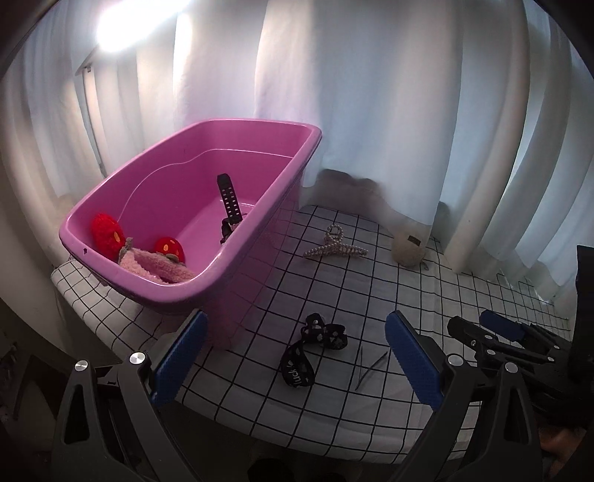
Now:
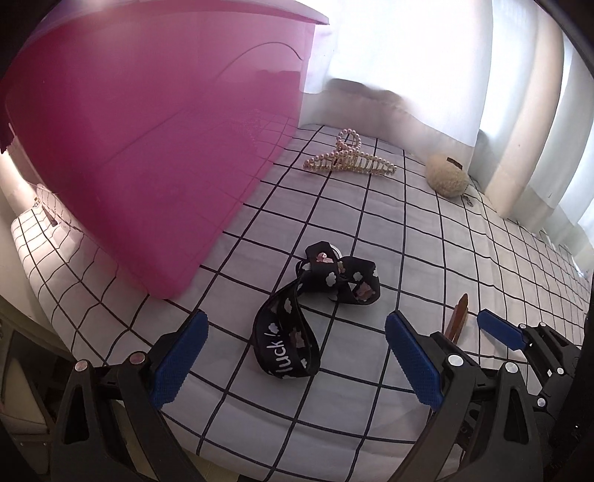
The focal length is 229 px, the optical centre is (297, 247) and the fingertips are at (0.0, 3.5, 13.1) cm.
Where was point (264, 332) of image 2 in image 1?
[286, 365]
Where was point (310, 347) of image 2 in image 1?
[310, 372]
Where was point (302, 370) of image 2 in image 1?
[306, 383]
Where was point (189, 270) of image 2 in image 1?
[238, 332]
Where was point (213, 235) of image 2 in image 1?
[249, 309]
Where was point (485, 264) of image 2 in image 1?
[428, 316]
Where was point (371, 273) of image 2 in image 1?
[342, 332]
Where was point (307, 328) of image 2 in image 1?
[308, 362]
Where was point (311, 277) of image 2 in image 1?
[309, 335]
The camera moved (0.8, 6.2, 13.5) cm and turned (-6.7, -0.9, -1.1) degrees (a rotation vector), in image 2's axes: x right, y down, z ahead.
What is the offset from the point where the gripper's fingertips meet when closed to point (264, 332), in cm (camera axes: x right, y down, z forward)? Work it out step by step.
Match in image 1: (286, 365)
Lens distortion: small
With the camera's turn undone = (286, 365) rotated by (6.7, 0.9, 1.1) degrees = (288, 333)
Parallax in x = 288 - 264 = 24 px
Pixels from centre = 288 - 297 = -9 px
Depth = (focal length * move right - pixels from centre * move ahead) / parallax = (229 * 0.8 - (-9) * 13.5) / 24 = (183.2 - (-121.5)) / 24 = 304.7 / 24 = 12.7 cm
Right of the camera ≈ -2.0 cm
Down from the camera ≈ 5.0 cm
Offset = (right, down, depth) - fingertips = (-2.0, 5.0, 12.7) - (0.0, 3.5, 13.1) = (-2.0, 1.5, -0.4) cm
Between the fingers? maybe
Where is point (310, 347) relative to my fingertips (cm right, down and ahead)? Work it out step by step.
Match in image 1: (310, 372)
Lens distortion: too large to triangulate
Estimated depth ≈ 12.9 cm
Right of the camera ≈ 0.8 cm
Down from the camera ≈ 6.1 cm
Offset = (right, down, depth) - fingertips = (0.8, 6.1, 12.9) - (0.0, 3.5, 13.1) = (0.8, 2.6, -0.2) cm
Between the fingers? no
